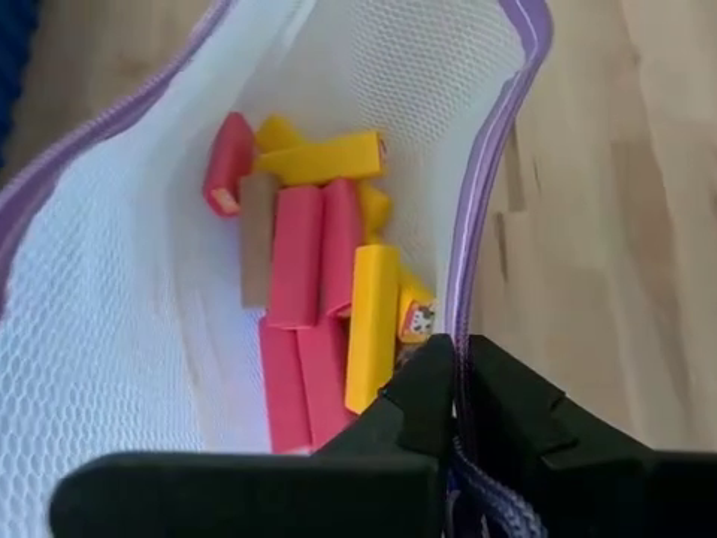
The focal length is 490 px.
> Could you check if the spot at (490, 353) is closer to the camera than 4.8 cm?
No.
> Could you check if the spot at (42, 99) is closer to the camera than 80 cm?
Yes.
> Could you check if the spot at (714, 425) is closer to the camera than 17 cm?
No.
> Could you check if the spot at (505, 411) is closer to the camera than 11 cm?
Yes.
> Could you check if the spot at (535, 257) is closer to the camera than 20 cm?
No.
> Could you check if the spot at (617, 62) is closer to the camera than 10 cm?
No.
